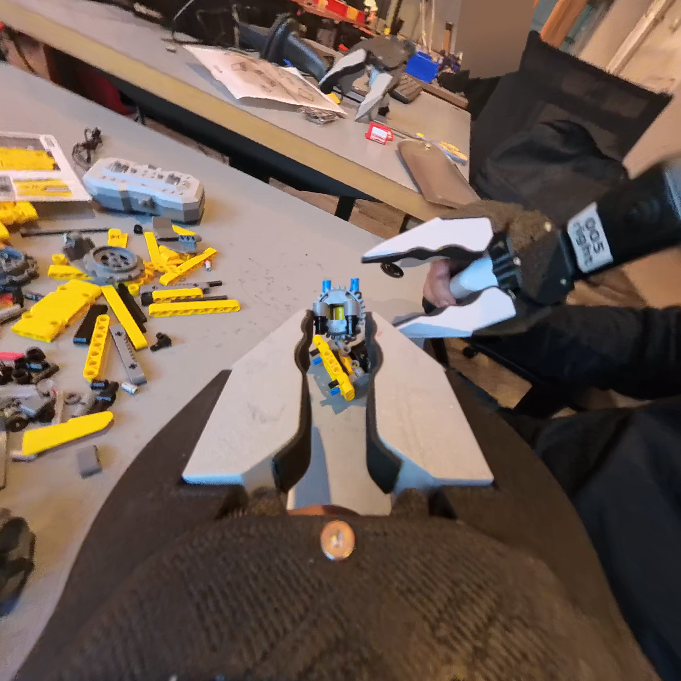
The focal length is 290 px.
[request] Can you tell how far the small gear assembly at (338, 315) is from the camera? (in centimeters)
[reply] 14.8 centimeters
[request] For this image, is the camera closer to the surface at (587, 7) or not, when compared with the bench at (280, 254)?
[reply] No
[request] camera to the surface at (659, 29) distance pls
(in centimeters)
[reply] 390.8 centimeters
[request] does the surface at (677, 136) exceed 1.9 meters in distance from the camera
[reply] Yes
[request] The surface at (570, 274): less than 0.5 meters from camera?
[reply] Yes
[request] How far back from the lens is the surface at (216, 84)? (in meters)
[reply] 0.429 meters
